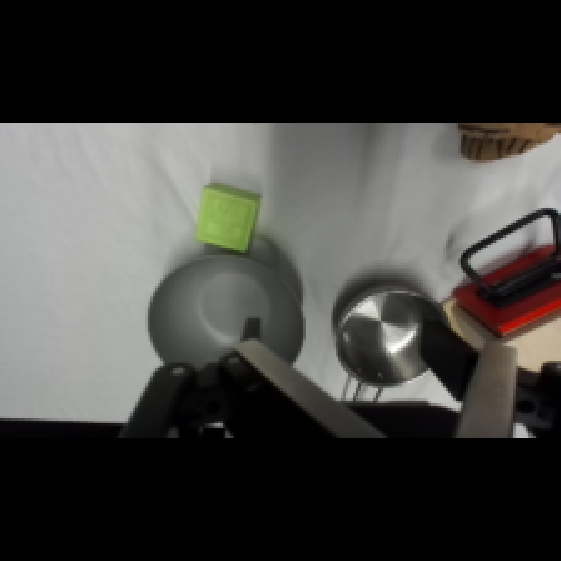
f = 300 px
| depth at the drawer at pixel (514,286) | 319 millimetres. |
| measured distance point (329,306) to the pan at pixel (379,329) | 72 millimetres. |
| camera-to-point (36,151) distance | 328 millimetres. |
| the drawer at pixel (514,286) to point (36,151) straight line | 532 millimetres. |
| depth reading for the pan at pixel (379,329) | 393 millimetres. |
| point (329,306) observed depth | 390 millimetres. |
